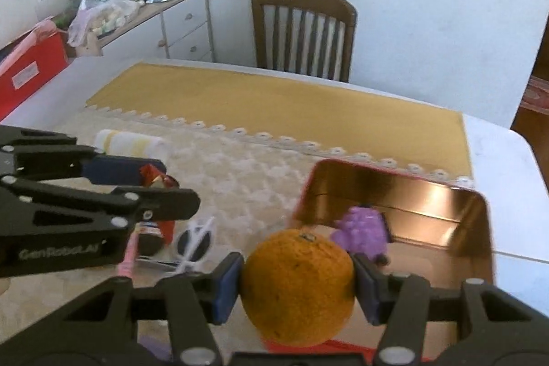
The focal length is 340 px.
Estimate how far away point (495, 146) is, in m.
0.46
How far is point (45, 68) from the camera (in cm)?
62.8
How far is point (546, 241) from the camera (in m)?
0.34
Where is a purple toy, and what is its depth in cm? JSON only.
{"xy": [363, 227], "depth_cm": 29.1}
